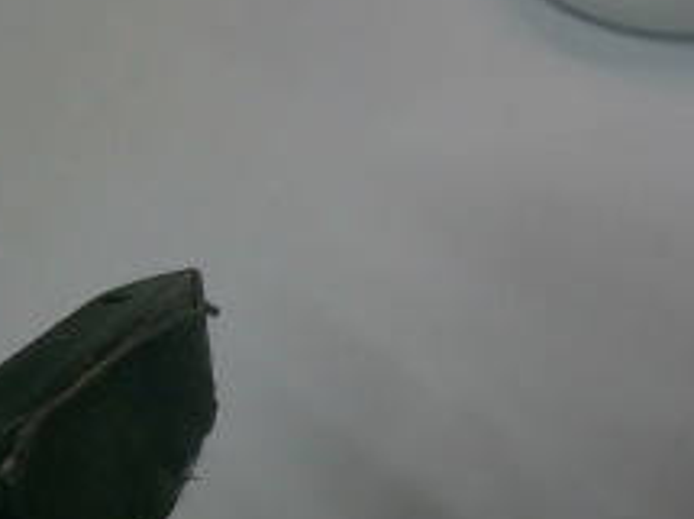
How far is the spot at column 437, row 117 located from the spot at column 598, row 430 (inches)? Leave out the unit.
3.4

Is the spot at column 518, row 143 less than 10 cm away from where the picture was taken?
No.

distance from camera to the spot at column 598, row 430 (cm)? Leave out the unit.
11.7

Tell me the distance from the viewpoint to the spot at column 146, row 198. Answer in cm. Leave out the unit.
18.2

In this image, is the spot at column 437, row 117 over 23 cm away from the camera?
No.

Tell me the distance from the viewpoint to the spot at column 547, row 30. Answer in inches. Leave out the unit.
6.9

